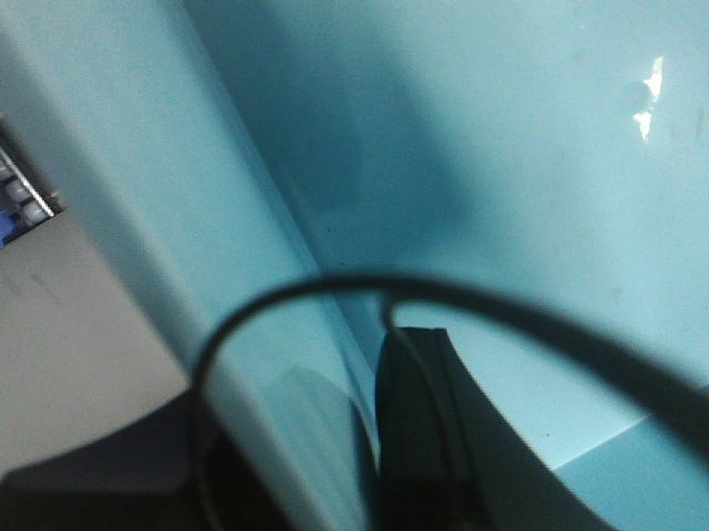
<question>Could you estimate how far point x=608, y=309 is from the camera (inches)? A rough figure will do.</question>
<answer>approx. 6 inches</answer>
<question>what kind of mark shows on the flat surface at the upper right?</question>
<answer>bright white glare</answer>
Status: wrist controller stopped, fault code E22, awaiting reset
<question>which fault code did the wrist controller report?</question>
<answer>E22</answer>
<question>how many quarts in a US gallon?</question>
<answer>4 quarts</answer>
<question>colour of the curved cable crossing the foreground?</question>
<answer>black</answer>
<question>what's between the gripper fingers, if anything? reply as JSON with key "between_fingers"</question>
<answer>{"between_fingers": "light blue wall"}</answer>
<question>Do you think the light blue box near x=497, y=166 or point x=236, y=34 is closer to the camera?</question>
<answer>point x=236, y=34</answer>
